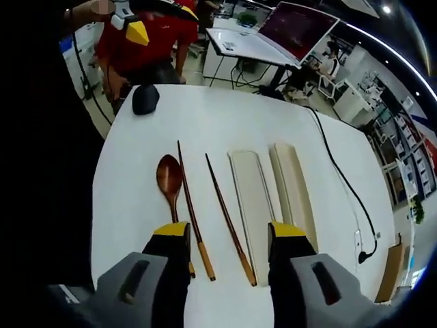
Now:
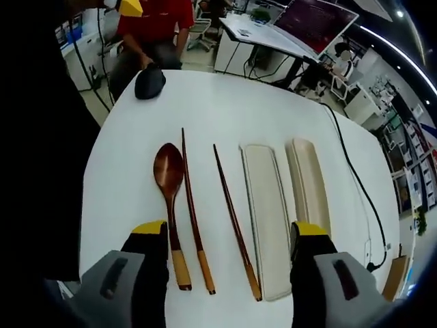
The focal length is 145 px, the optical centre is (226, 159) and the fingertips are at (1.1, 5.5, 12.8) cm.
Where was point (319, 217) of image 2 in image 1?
[303, 213]
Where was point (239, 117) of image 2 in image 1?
[227, 127]
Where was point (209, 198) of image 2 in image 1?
[204, 199]
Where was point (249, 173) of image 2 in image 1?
[237, 176]
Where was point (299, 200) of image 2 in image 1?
[282, 199]
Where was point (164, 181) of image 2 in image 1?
[167, 187]
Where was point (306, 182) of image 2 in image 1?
[289, 183]
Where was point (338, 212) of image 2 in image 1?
[322, 208]
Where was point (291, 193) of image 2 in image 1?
[275, 193]
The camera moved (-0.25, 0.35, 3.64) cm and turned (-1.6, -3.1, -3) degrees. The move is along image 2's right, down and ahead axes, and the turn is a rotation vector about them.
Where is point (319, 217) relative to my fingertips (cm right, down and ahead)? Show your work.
Match in image 1: (303, 213)
Lens distortion: too large to triangulate
Estimated depth: about 17.2 cm
Right of the camera: about 14.1 cm
Down from the camera: about 8.8 cm
From the fingertips = (right, down, depth) - fingertips = (14.1, 8.8, 17.2) - (1.1, 5.5, 12.8) = (13.0, 3.3, 4.4) cm
Between the fingers? no
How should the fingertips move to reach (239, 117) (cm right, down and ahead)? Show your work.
Match in image 1: (227, 127)
Lens distortion: small
Without the rotation = (227, 127) rotated by (1.6, 3.1, 3) degrees = (237, 123)
Disparity in y = 123 - 117 = 6 px, too small to triangulate
Estimated depth: about 25.4 cm
Right of the camera: about 2.4 cm
Down from the camera: about -7.7 cm
From the fingertips = (right, down, depth) - fingertips = (2.4, -7.7, 25.4) - (1.1, 5.5, 12.8) = (1.3, -13.2, 12.6) cm
Between the fingers? no
